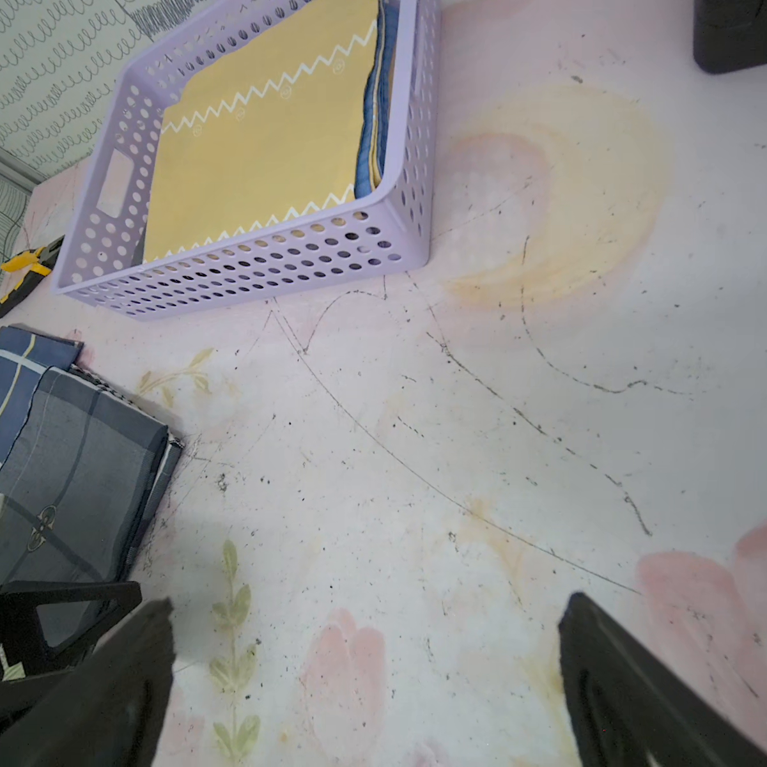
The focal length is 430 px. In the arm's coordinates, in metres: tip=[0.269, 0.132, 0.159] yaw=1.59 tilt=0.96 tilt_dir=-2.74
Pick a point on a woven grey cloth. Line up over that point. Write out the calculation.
Woven grey cloth: pixel (79, 477)
Going straight down, the gripper lands at: (503, 597)
Offset right in the image ≈ -0.381 m
Offset up in the image ≈ 0.085 m
Image right, in the arm's axes = (cos(yaw), sin(yaw)) = (cos(1.59), sin(1.59)) = (-0.019, 1.000)
Image up, in the arm's axes = (-sin(yaw), cos(yaw)) = (-1.000, -0.019)
Move = offset right × image right + offset up × image up = -0.381 × (-0.019, 1.000) + 0.085 × (-1.000, -0.019) = (-0.078, -0.383) m
Goal = tip + move = (0.269, 0.132) + (-0.078, -0.383) = (0.191, -0.251) m
Distance to move = √((-0.078)² + (-0.383)²) = 0.391 m
Lined up already (within 0.02 m)? 0.391 ≥ 0.02, so no
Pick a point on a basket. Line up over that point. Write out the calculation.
Basket: pixel (369, 238)
Going straight down, the gripper lands at: (503, 597)
Offset right in the image ≈ -0.046 m
Offset up in the image ≈ 0.185 m
Image right, in the arm's axes = (cos(yaw), sin(yaw)) = (cos(1.59), sin(1.59)) = (-0.019, 1.000)
Image up, in the arm's axes = (-sin(yaw), cos(yaw)) = (-1.000, -0.019)
Move = offset right × image right + offset up × image up = -0.046 × (-0.019, 1.000) + 0.185 × (-1.000, -0.019) = (-0.184, -0.050) m
Goal = tip + move = (0.269, 0.132) + (-0.184, -0.050) = (0.085, 0.082) m
Distance to move = √((-0.184)² + (-0.050)²) = 0.191 m
Lined up already (within 0.02 m)? 0.191 ≥ 0.02, so no
